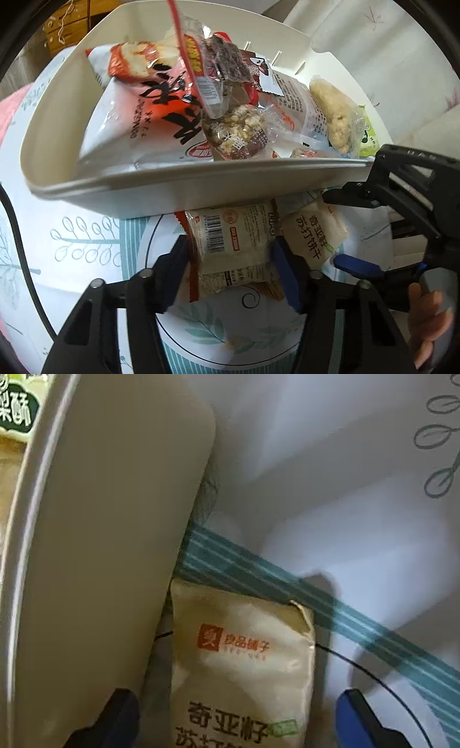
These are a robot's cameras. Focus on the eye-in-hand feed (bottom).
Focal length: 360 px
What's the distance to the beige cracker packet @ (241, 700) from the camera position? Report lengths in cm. It's about 12.3 cm away.
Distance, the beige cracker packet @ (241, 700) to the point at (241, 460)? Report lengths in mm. Best guess: 89 mm.
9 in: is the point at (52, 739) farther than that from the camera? no
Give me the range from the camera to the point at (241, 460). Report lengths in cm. Roughly 13.5 cm.
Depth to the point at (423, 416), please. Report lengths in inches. About 4.3 in from the camera.
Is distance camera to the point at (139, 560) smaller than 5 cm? no
